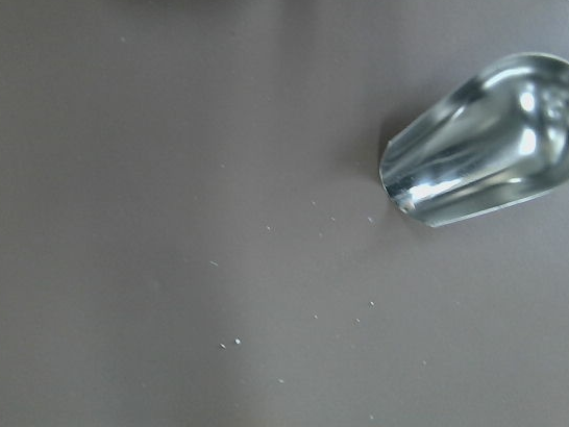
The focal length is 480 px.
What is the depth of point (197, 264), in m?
0.350
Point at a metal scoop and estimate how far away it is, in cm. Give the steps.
Location: (517, 130)
Endpoints: (477, 75), (556, 185)
Size in pixels = sqrt((556 - 477)^2 + (185 - 75)^2) = 135 px
Real size: about 9.5 cm
Distance from the camera = focal length * real size / size in pixels = 480 * 9.5 / 135 = 33.8 cm
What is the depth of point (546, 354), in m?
0.370
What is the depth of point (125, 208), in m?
0.346
